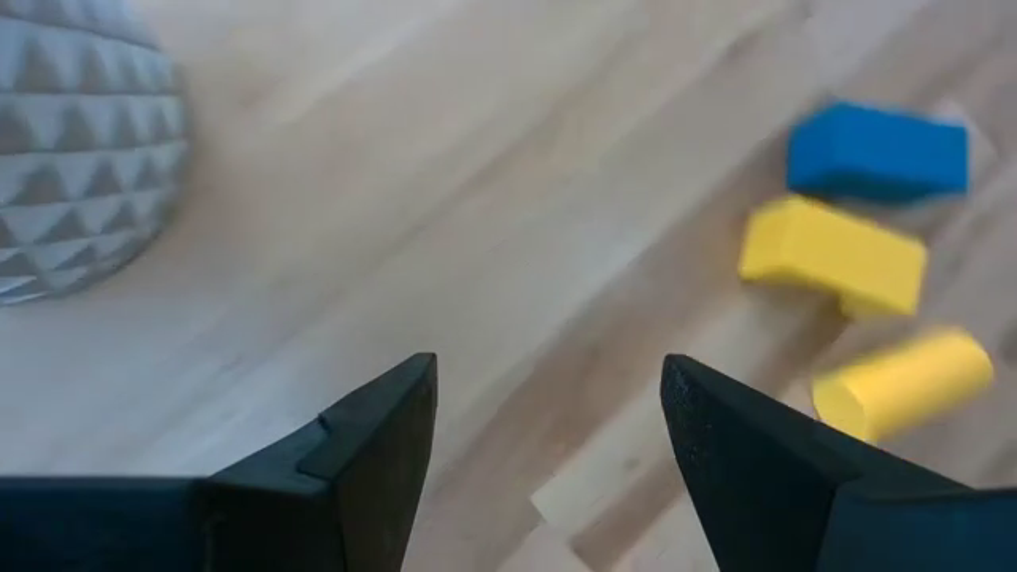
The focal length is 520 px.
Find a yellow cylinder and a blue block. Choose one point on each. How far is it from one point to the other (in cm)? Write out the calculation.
Yellow cylinder: at (903, 382), depth ≈ 20.1 cm
Blue block: at (877, 151), depth ≈ 20.5 cm
Difference in the image plane ≈ 9.2 cm
Depth difference = 20.5 − 20.1 = 0.4 cm
Total distance = √(difference in the image plane² + depth difference²) = √(9.2² + 0.4²) = 9.2 cm
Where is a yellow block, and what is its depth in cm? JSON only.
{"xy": [835, 259], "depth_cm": 19.9}
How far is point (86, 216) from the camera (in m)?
0.152
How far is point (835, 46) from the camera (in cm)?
24.1
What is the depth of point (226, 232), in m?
0.196
